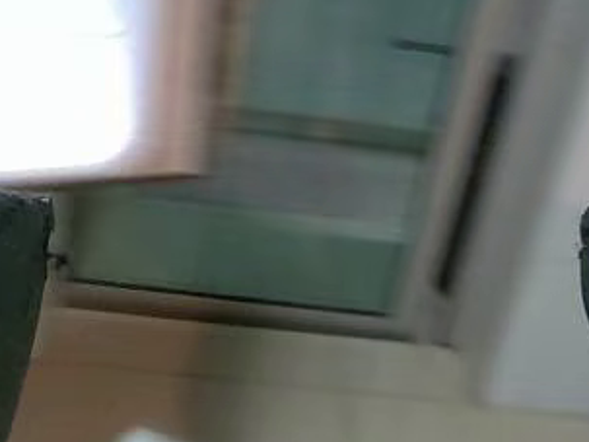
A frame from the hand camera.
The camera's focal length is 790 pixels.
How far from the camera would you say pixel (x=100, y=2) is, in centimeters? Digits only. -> 35.1
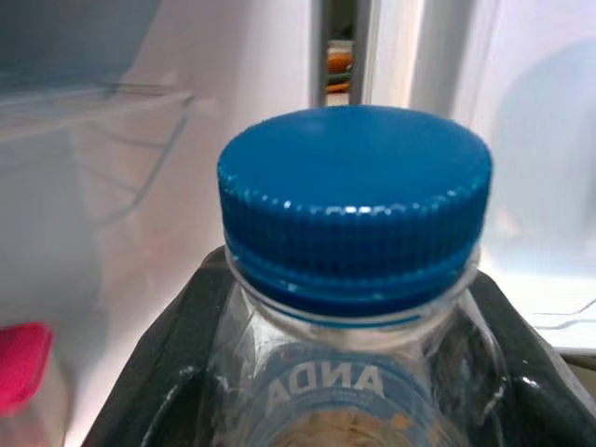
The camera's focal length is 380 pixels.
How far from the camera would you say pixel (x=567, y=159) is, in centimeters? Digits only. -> 27.9
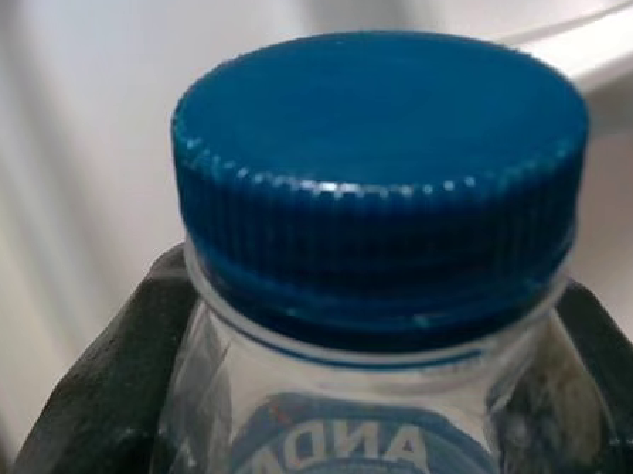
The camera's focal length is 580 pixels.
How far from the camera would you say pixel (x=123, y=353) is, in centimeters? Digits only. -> 6.6
